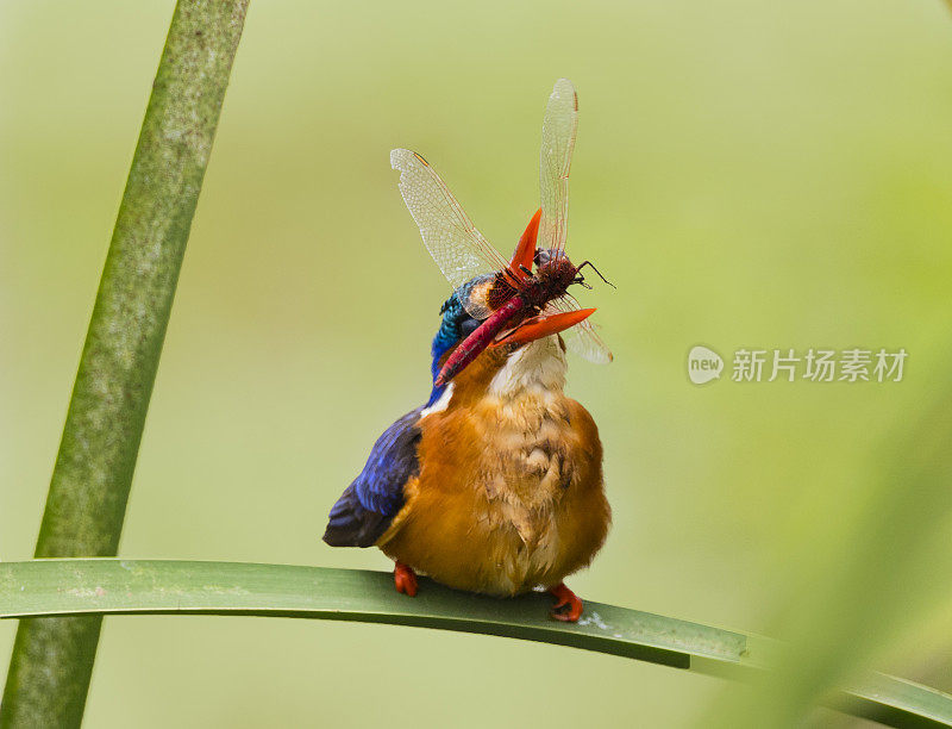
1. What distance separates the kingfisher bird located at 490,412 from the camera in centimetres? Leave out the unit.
18.9
